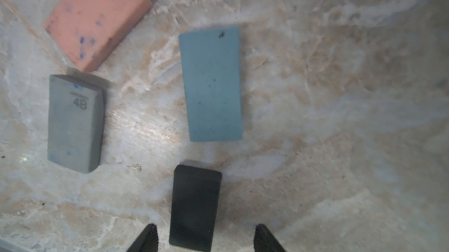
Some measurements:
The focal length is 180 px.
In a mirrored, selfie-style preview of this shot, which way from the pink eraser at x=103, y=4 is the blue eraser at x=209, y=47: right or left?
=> Left.
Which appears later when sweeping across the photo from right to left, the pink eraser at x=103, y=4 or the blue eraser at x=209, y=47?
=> The pink eraser.
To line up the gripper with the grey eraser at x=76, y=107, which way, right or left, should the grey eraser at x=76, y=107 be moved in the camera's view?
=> Right.
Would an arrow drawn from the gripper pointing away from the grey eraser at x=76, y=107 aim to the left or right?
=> Right.
